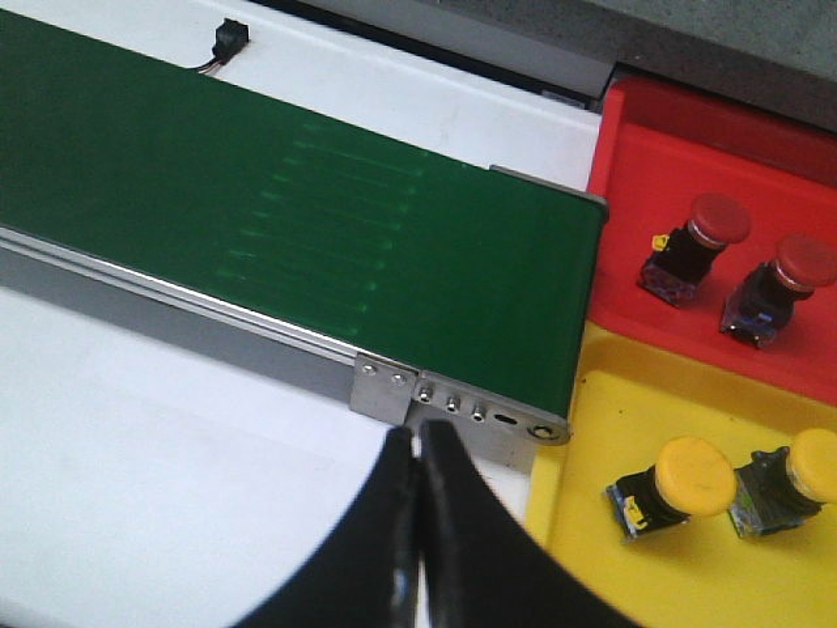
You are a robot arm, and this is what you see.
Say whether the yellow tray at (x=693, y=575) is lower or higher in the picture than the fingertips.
lower
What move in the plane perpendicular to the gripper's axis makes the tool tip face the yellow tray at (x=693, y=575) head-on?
14.5 cm to the right; 19.0 cm down
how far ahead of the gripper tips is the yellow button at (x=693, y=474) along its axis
15.4 cm
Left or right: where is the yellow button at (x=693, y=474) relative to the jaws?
right
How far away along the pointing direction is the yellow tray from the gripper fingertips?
17.8 cm
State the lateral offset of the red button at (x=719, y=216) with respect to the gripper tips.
17.8 cm to the right
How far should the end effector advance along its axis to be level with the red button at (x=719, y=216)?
28.6 cm
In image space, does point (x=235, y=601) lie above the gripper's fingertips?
no
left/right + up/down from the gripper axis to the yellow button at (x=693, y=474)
12.4 cm to the right; 10.9 cm down
